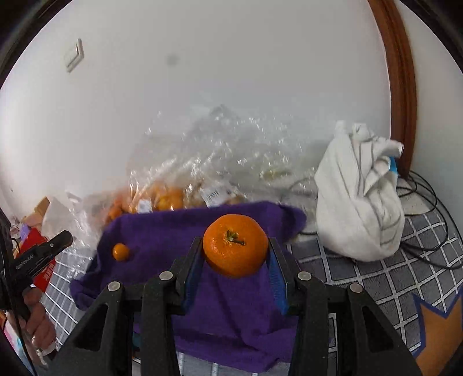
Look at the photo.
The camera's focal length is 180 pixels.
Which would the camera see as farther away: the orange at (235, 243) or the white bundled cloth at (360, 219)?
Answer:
The white bundled cloth is deeper.
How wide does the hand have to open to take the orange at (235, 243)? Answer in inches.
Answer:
About 1.6 in, judging by the image.
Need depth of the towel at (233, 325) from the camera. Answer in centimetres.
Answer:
I'd estimate 15.7 cm.
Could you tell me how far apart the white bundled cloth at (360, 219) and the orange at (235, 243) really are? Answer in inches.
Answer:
5.7 in
